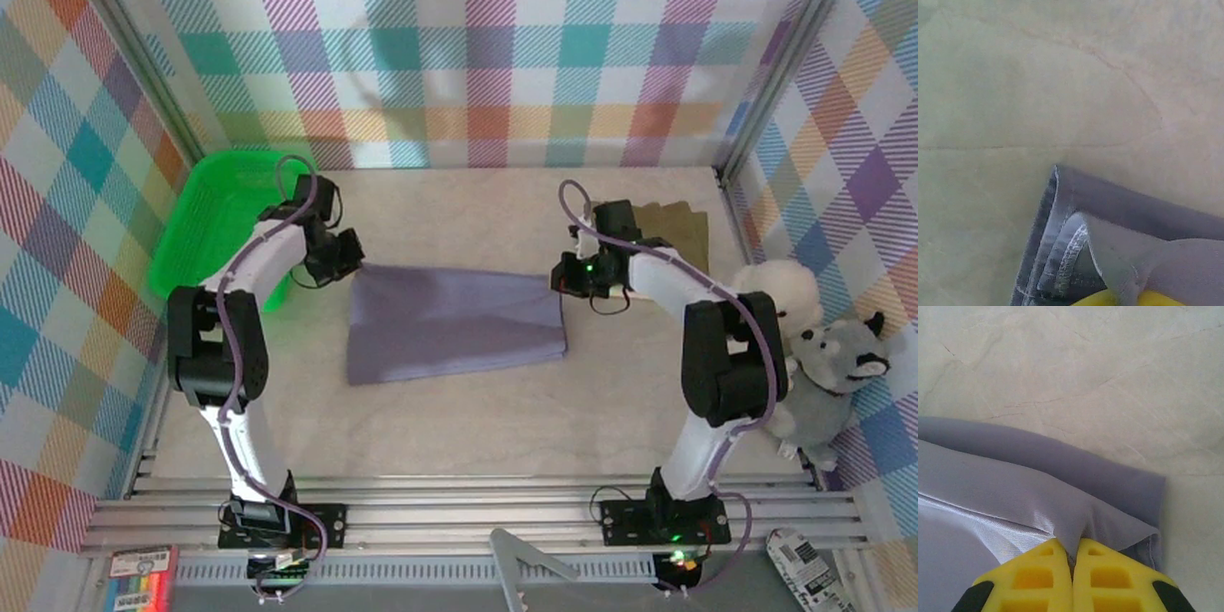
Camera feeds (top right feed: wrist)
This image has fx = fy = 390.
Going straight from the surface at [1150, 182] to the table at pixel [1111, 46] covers 6.2 centimetres.
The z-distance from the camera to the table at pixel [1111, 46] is 16.2 centimetres.
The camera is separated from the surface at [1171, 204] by 17.8 centimetres.
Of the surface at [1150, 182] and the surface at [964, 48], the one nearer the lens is the surface at [964, 48].
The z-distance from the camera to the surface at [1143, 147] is 17.1 centimetres.
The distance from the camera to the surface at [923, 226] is 15.9 centimetres.
